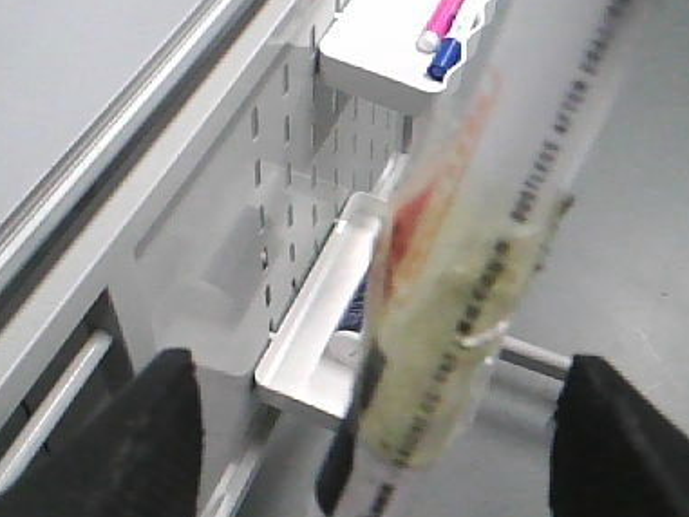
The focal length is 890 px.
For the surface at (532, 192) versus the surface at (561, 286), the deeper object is the surface at (561, 286).
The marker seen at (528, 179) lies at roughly 10.6 cm from the camera.
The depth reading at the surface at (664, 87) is 151.2 cm.
